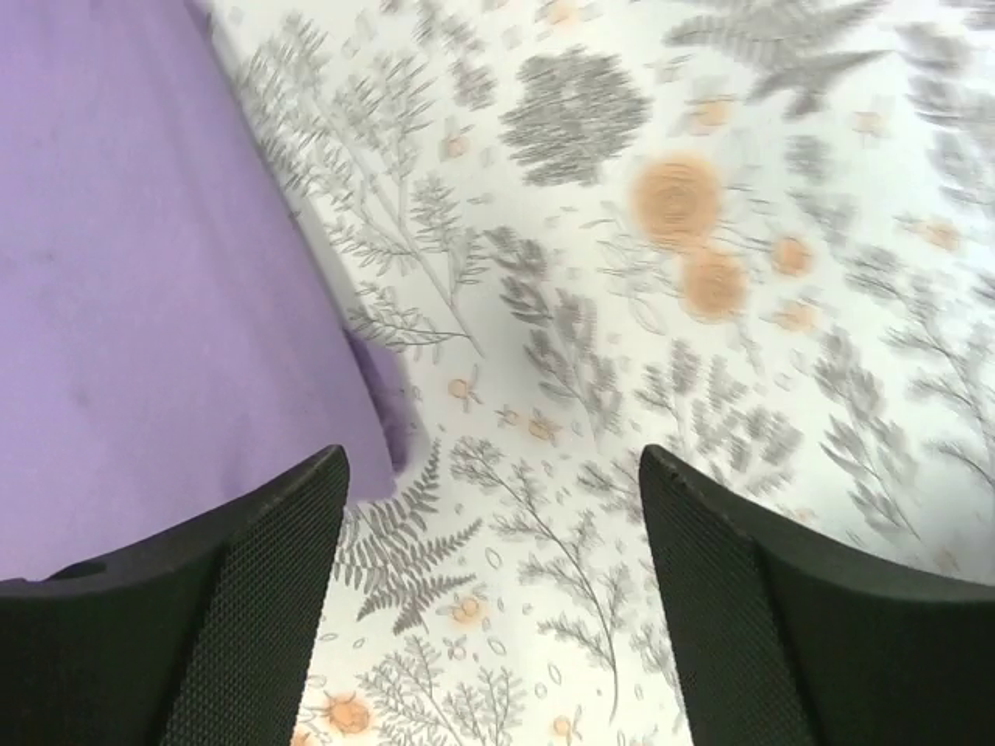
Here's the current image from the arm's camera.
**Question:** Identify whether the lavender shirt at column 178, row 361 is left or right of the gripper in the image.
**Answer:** left

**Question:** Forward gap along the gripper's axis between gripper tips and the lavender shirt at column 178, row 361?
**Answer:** 9.6cm

